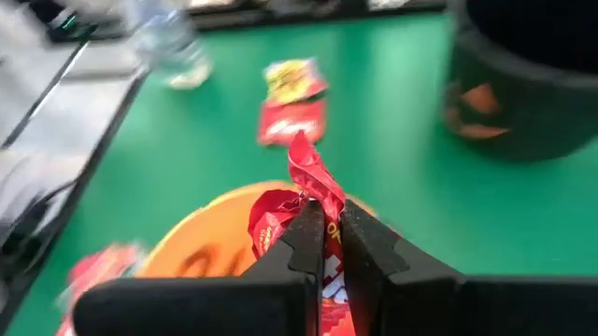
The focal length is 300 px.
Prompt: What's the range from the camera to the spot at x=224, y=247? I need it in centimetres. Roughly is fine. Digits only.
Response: 23

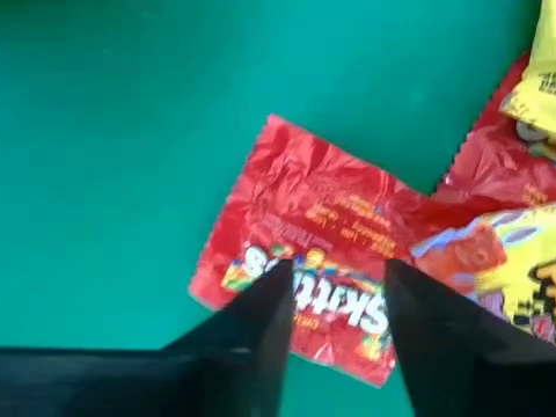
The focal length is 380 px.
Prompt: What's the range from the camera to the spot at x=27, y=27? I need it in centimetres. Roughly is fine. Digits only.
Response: 14

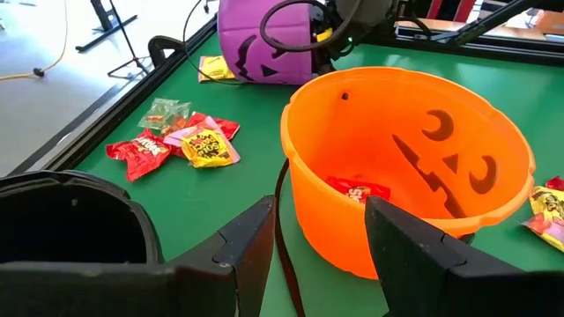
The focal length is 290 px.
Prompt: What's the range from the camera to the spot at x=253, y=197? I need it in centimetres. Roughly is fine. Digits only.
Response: 34

